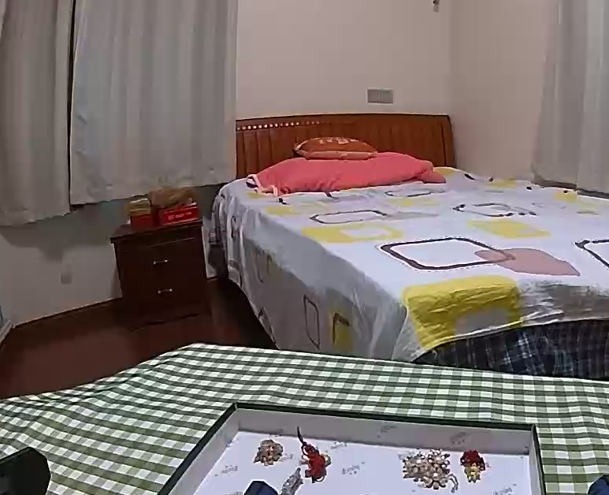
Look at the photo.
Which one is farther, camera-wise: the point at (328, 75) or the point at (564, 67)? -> point at (328, 75)
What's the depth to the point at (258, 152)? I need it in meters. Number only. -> 2.71
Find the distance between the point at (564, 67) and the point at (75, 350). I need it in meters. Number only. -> 2.67
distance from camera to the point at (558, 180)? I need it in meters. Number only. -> 2.08
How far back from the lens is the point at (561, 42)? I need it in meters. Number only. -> 1.91
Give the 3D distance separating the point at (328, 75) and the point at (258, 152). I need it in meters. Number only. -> 0.64
